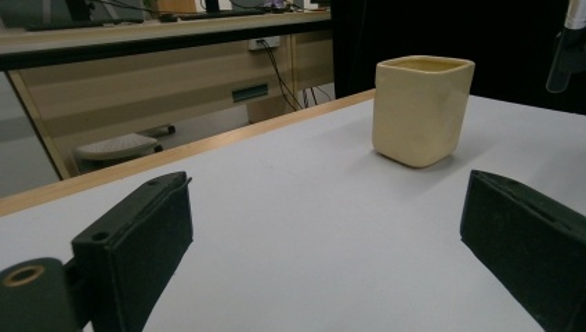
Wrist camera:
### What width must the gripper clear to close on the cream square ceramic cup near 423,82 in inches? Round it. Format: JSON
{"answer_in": 4}

